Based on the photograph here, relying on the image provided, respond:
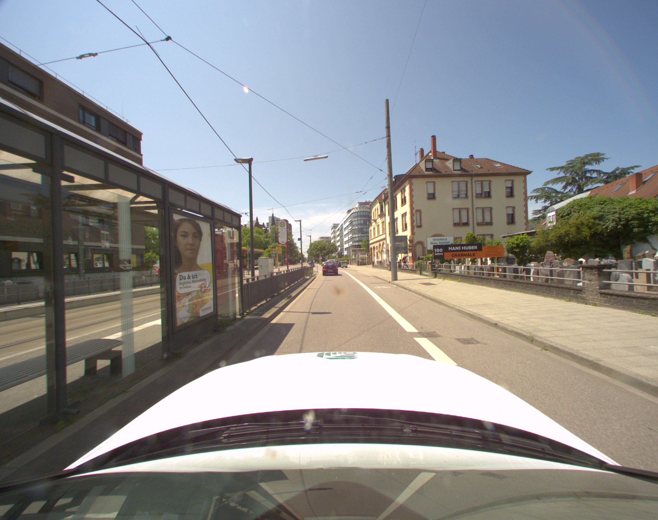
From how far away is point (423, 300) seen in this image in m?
9.00

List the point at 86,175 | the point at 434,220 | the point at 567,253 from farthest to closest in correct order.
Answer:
the point at 434,220 > the point at 567,253 > the point at 86,175

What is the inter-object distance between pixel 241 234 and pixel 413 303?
19.7 ft

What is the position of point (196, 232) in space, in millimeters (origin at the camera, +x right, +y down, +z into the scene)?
(-2375, -493, 4468)

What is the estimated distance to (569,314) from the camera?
5494 mm

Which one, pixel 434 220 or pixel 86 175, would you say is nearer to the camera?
pixel 86 175

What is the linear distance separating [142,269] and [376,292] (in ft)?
93.3

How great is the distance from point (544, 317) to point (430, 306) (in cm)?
296

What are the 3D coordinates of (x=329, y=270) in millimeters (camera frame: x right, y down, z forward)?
(116, 1021, 24384)

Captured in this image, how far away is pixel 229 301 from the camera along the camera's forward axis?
573 centimetres

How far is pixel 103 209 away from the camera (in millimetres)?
4499

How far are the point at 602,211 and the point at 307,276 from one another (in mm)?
20613

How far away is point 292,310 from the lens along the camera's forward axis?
7716 millimetres

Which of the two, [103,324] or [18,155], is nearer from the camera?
[18,155]

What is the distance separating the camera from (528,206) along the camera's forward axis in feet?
98.4

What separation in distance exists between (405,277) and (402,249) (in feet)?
42.4

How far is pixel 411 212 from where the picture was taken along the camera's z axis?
97.7 feet

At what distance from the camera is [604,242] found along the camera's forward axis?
53.7ft

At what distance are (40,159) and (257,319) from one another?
4.69 meters

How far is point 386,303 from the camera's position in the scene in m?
8.68

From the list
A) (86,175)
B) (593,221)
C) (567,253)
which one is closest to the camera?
(86,175)

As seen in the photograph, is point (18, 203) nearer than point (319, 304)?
Yes

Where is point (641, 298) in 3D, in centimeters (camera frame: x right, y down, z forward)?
(673, 83, 518)
